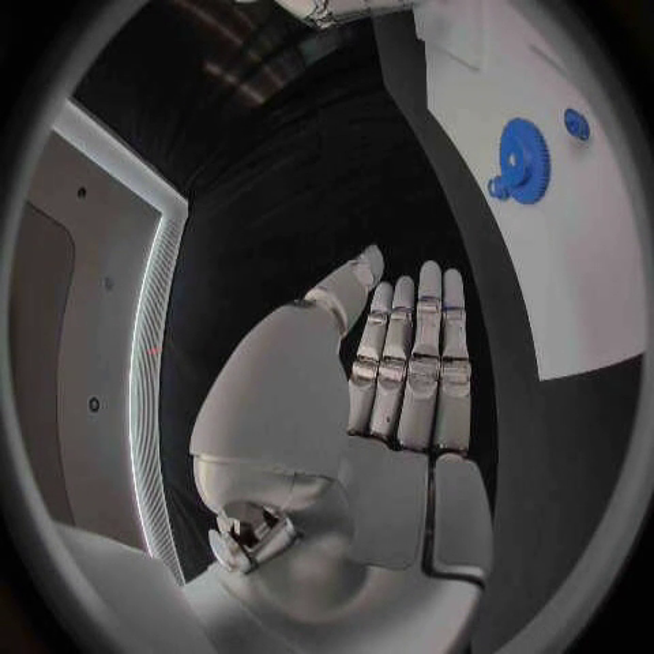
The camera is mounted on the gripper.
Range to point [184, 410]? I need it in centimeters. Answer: Around 94.8 cm.
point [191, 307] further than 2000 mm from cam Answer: No.
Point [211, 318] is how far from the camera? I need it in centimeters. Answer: 94.8 cm, roughly.
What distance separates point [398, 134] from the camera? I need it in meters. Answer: Approximately 0.702 m.
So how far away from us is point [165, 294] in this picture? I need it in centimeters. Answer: Somewhere near 119.8 cm.
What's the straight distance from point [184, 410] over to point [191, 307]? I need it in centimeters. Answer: 55.8 cm
